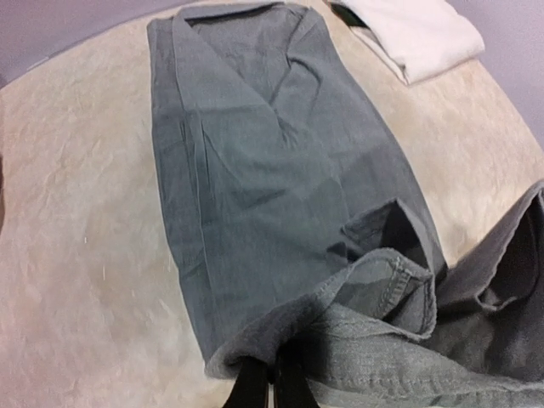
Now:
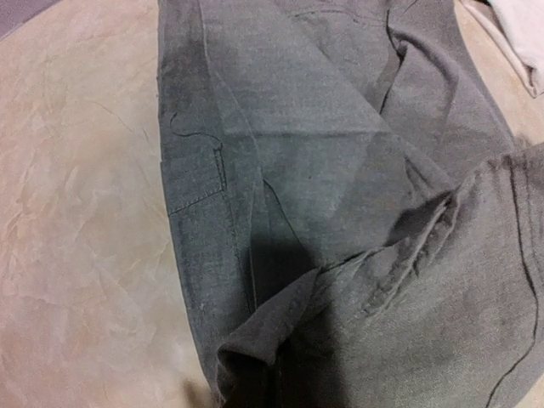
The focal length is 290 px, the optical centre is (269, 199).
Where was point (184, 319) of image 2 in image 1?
[159, 215]
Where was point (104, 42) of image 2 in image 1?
[115, 72]
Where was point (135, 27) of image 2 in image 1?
[134, 64]
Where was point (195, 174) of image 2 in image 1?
[169, 134]
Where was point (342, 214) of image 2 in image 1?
[244, 147]
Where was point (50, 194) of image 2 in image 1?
[81, 155]
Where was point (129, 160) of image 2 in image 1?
[133, 134]
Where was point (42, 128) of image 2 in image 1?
[75, 120]
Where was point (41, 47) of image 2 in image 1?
[70, 73]
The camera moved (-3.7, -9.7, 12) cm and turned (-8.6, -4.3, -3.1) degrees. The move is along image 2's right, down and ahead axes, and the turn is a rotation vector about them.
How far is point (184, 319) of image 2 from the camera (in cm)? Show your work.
In image 1: (159, 215)
Lens distortion: too large to triangulate
Estimated depth ≈ 14.9 cm
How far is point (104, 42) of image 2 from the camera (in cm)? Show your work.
In image 1: (115, 72)
Lens distortion: too large to triangulate
Estimated depth ≈ 18.3 cm
